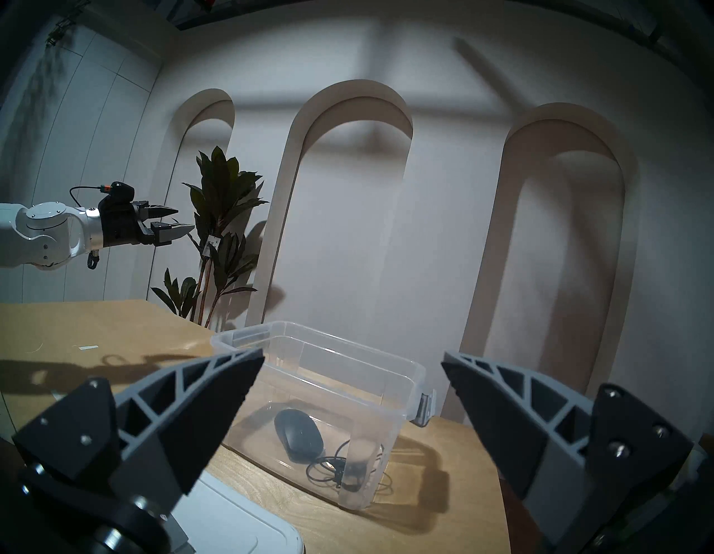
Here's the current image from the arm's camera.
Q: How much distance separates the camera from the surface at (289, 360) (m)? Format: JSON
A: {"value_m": 0.51}
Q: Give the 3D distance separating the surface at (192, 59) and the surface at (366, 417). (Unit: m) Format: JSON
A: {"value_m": 3.18}
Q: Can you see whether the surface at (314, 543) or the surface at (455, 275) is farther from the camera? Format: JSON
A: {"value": "surface at (455, 275)"}
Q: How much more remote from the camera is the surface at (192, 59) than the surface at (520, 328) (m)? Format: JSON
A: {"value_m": 0.63}
